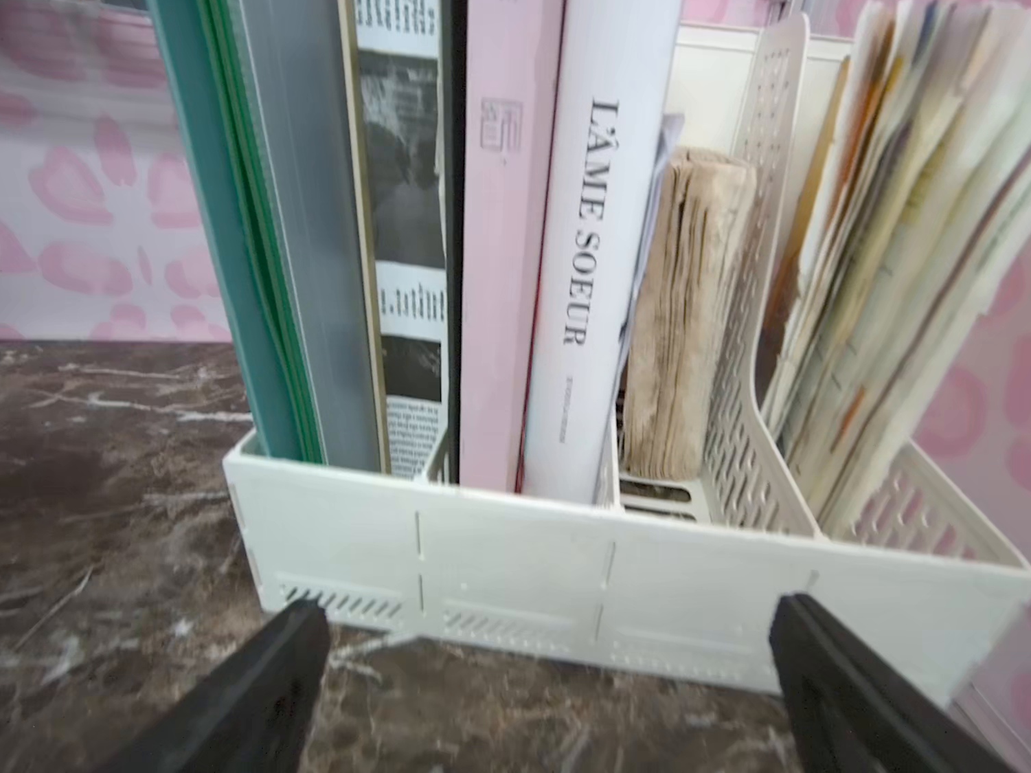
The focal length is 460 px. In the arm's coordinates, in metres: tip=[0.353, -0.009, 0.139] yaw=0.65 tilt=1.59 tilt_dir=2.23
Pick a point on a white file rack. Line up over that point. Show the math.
White file rack: at (602, 555)
Where the gripper would land: below the picture
Error right in the picture ≈ 0.027 m
Error up in the picture ≈ 0.075 m
Picture right, in the arm's axes = (cos(yaw), sin(yaw)) = (cos(0.65), sin(0.65)) = (0.796, 0.605)
Picture up, in the arm's axes = (-sin(yaw), cos(yaw)) = (-0.605, 0.796)
Move = error right × picture right + error up × picture up = 0.027 × (0.796, 0.605) + 0.075 × (-0.605, 0.796) = (-0.024, 0.076) m
Goal = tip + move = (0.353, -0.009) + (-0.024, 0.076) = (0.329, 0.067) m
Length of the move = √((-0.024)² + 0.076²) = 0.080 m
Lined up before the move (within 0.02 m)? 0.080 ≥ 0.02, so no
